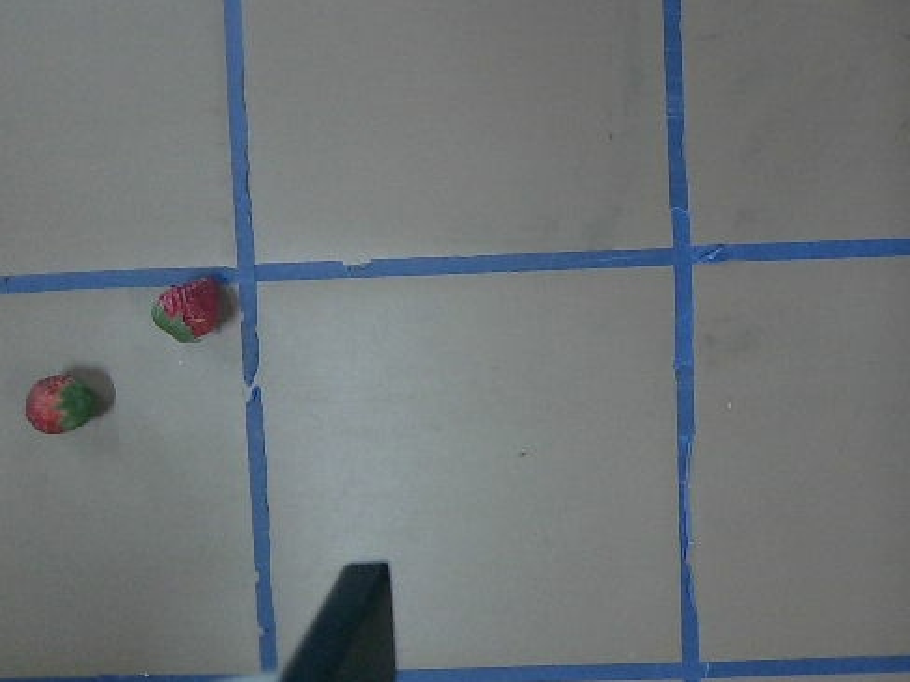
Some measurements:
The approach-axis offset between the TCP and the strawberry at pixel <62, 403> is 298 mm.
